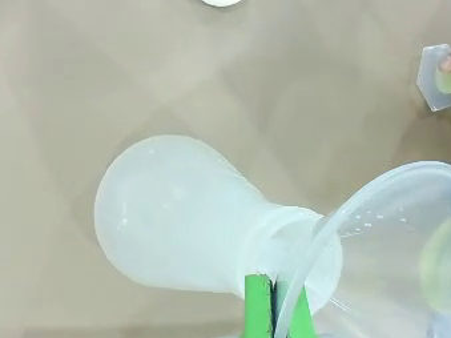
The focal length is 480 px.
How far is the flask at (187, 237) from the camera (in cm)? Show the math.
Real size ≈ 10.3 cm
Edges: (157, 286), (232, 166)
Size in the image = √((232 - 157)² + (286 - 166)²) = 142 px
Distance from the camera = focal length × real size / size in the image = 480 × 10.3 / 142 = 34.8 cm
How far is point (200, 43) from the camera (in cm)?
33.5
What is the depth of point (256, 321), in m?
0.122
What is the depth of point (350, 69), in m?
0.404
